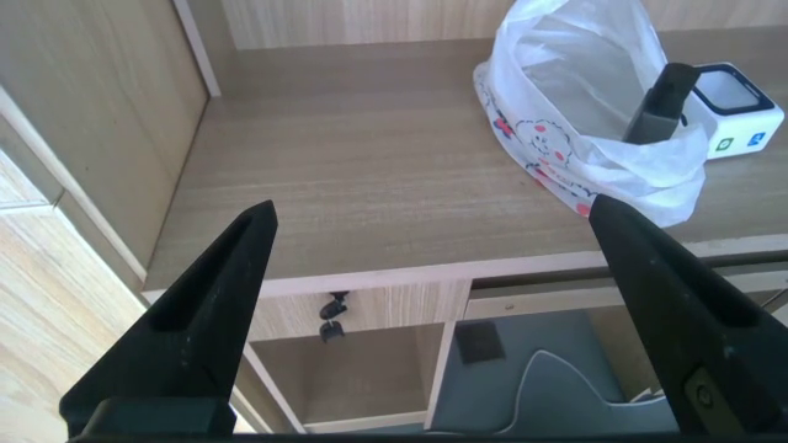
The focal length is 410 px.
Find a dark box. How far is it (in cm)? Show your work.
Location: (659, 105)
Edges: (646, 97), (682, 115)
Size in pixels = √((682 − 646)² + (115 − 97)²) = 40 px
True size ≈ 3.5 cm
Depth = focal length × true size / size in pixels = 410 × 3.5 / 40 = 35.9 cm
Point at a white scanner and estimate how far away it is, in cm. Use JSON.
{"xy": [739, 105], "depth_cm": 44.7}
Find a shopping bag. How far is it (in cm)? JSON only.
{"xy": [542, 135], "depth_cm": 40.1}
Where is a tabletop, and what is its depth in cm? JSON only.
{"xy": [369, 172], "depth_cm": 44.8}
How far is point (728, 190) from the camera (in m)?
0.44
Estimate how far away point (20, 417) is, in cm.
52.1
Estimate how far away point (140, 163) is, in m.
0.37
